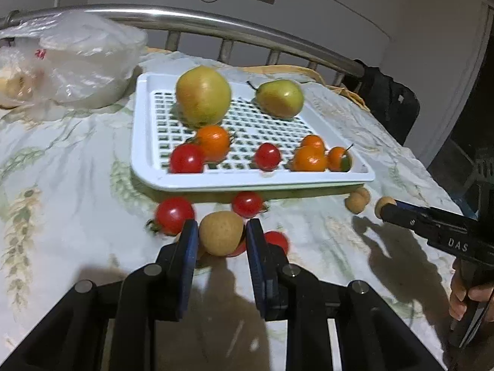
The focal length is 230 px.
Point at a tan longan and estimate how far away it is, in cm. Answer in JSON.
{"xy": [220, 233], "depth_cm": 11.7}
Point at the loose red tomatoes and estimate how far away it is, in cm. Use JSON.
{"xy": [174, 214], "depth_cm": 17.0}
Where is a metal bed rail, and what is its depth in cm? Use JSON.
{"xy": [186, 19], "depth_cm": 45.7}
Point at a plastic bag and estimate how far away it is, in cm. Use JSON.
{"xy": [73, 65], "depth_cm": 20.3}
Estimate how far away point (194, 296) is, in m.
0.14
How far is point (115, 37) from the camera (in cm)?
22.4
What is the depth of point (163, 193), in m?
0.20
